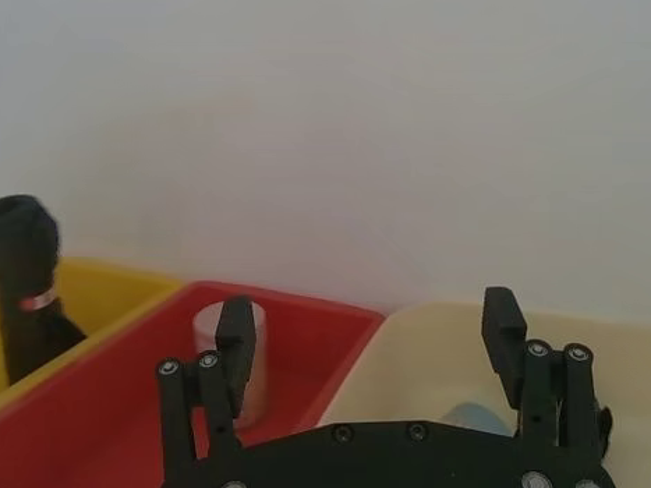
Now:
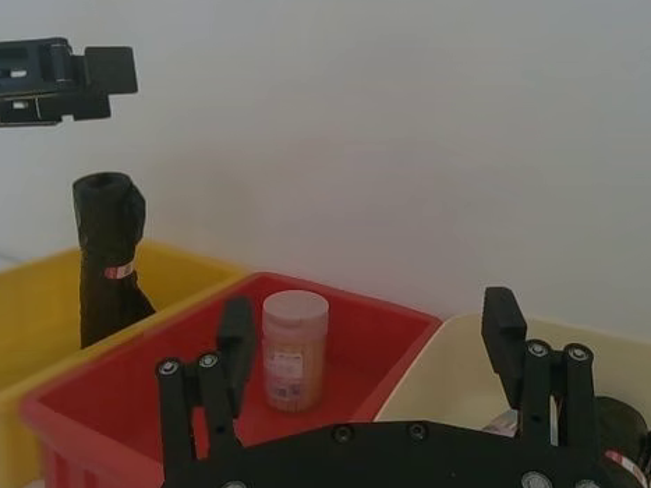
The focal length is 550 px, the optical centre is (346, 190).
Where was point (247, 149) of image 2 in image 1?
[169, 154]
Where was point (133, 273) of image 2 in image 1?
[54, 301]
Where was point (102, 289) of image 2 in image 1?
[21, 322]
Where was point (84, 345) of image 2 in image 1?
[11, 381]
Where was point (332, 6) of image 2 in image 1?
out of view
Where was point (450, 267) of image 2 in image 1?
[391, 259]
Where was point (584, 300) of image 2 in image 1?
[528, 282]
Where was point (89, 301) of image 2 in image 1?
[10, 336]
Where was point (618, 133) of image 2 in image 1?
[546, 107]
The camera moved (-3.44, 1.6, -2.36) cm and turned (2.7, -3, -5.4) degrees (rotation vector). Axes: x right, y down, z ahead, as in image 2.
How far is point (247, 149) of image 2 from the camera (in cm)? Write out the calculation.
Same point in image 1: (169, 154)
Lens distortion: small
Corrected for the turn = (169, 154) rotated by (-2.7, 3, 5.4) degrees = (204, 165)
Disparity in x = 204 − 247 = -43 px
Pixels from centre = 204 − 346 = -142 px
Depth = (focal length × move right − pixels from centre × move ahead) / disparity = (550 × (-3.44) − (-142) × (-2.36)) / (-43) = (-1892 − 335.12) / (-43) = -2227.12 / (-43) = 51.8 cm
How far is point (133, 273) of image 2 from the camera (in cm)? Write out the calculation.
Same point in image 1: (54, 301)
Lens distortion: small
Corrected for the turn = (54, 301) rotated by (-2.7, 3, 5.4) degrees = (77, 299)
Disparity in x = 77 − 133 = -56 px
Pixels from centre = 77 − 346 = -269 px
Depth = (focal length × move right − pixels from centre × move ahead) / disparity = (550 × (-3.44) − (-269) × (-2.36)) / (-56) = (-1892 − 634.84) / (-56) = -2526.84 / (-56) = 45.1 cm
